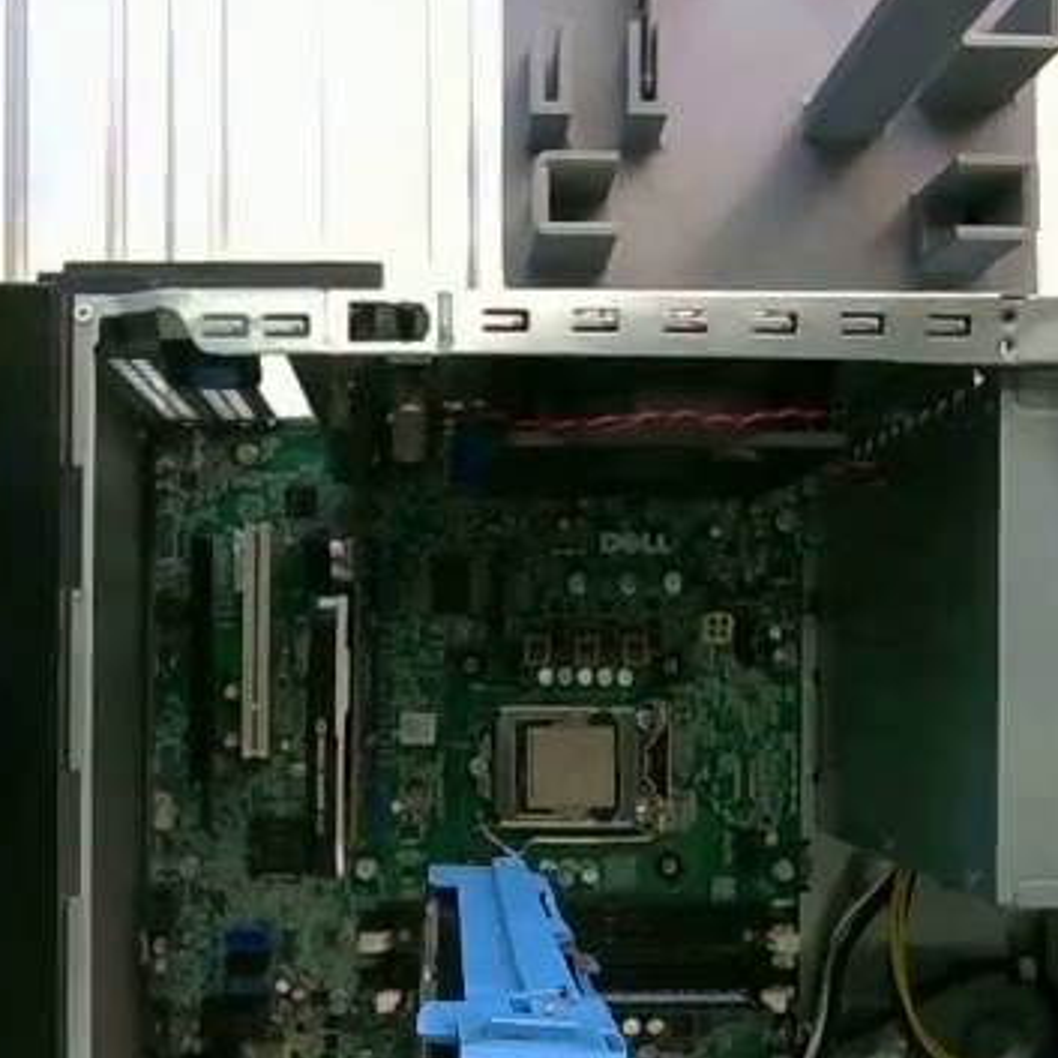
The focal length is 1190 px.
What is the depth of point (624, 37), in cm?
45.1
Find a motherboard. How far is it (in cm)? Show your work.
Location: (421, 669)
Endpoints: (154, 750), (801, 750)
Apparent span = 801 - 154 = 647 px
Physical span ≈ 24.2 cm
Depth = focal length · physical span / apparent span = 1190 · 24.2 / 647 = 44.5 cm
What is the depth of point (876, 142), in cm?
45.6
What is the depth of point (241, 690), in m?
0.435
